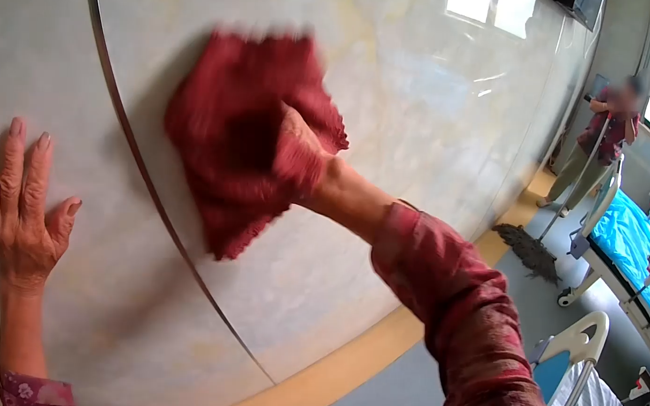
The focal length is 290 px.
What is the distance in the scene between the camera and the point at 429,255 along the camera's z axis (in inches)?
10.51

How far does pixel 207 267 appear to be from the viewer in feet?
1.102

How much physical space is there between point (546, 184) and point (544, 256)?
1034mm

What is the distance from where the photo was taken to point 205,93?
0.582 feet

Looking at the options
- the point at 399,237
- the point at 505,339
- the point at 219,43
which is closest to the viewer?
the point at 219,43

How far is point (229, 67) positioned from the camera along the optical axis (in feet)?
0.586

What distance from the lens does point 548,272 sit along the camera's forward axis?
54.58 inches

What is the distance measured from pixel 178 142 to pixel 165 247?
140 millimetres

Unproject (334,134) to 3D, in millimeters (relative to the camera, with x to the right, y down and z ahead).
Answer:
(11, -76, 313)

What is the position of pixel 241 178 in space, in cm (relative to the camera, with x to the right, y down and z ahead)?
(-6.9, -2.0, 23.2)

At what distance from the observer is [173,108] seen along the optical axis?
0.177 metres

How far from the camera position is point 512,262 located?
4.819 feet

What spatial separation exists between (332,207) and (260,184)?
73 mm

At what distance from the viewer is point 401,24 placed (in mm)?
268

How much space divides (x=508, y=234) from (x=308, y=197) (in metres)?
1.798

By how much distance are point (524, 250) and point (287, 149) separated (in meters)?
1.857

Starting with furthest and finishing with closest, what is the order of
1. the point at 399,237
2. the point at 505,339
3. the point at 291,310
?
the point at 291,310, the point at 399,237, the point at 505,339

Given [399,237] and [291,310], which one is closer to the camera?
[399,237]

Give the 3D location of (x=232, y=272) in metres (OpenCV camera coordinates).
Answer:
(-0.124, 0.095, 0.369)

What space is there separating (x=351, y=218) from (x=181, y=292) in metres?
0.241

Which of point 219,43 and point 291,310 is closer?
point 219,43

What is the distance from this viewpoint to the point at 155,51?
15.9 centimetres

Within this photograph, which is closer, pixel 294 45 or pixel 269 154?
pixel 294 45
